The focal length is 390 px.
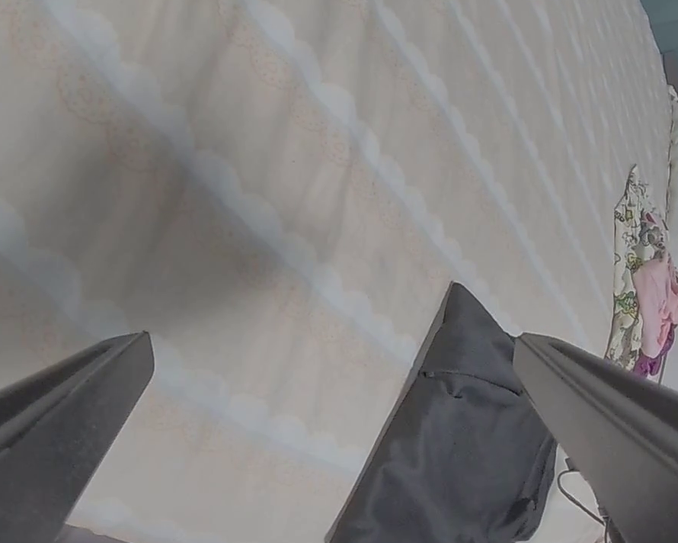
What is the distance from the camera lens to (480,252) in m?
0.31

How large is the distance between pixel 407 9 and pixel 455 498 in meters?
0.36

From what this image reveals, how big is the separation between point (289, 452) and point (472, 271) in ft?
0.61

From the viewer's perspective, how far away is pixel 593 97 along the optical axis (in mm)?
480

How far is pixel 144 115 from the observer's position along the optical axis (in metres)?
0.14

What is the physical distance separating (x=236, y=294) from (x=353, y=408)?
10.9cm

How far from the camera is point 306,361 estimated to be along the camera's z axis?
0.21m

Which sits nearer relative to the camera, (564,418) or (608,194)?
(564,418)

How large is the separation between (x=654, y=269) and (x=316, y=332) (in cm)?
66.2

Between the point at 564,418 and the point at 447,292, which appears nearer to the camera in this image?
the point at 564,418

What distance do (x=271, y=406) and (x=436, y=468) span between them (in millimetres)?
137

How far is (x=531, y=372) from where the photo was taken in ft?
0.31

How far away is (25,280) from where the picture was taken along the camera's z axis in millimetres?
124

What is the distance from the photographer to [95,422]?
0.07 m

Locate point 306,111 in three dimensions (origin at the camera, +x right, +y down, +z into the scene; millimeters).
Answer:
(-16, -79, 186)

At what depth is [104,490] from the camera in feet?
0.51

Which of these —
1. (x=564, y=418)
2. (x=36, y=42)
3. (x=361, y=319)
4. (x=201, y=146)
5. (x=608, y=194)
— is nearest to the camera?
(x=564, y=418)

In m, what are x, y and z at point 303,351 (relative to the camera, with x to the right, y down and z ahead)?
(-0.018, 0.042, 0.210)

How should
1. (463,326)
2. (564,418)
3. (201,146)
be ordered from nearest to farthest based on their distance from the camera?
(564,418)
(201,146)
(463,326)

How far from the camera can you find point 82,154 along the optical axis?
127 mm

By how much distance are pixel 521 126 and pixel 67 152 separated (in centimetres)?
35.8

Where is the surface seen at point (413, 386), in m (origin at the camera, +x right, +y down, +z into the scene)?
(0.049, 0.078, 0.270)

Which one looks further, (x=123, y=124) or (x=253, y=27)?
(x=253, y=27)
